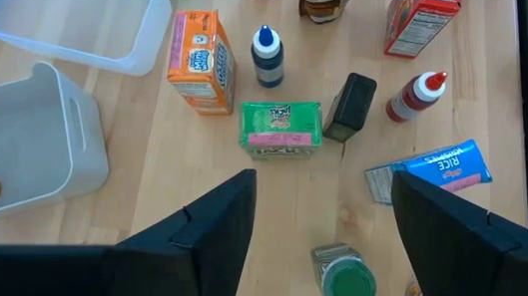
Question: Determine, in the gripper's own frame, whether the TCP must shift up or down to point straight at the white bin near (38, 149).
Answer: Down

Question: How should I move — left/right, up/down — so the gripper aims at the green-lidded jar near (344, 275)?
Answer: Right 1.3 inches, down 6.0 inches

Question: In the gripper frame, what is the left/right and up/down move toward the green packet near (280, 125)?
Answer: Left 0.8 inches, down 1.4 inches

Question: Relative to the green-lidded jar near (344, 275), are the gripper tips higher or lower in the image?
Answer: Higher

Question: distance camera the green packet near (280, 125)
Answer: 10.8 inches

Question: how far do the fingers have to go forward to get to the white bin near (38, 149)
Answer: 10.0 inches

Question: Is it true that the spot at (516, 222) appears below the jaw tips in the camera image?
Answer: Yes

